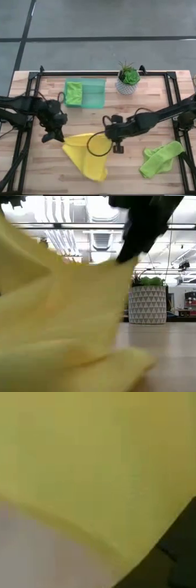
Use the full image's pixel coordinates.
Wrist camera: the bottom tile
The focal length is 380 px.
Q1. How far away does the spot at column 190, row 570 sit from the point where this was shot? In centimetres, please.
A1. 6.4

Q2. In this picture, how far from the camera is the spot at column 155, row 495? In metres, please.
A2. 0.193

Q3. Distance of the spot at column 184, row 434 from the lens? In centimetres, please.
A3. 18.5

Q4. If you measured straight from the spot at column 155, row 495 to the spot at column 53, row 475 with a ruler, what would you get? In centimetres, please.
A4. 6.1

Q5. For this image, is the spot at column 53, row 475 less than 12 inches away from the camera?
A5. Yes

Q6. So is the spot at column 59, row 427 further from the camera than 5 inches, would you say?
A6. Yes

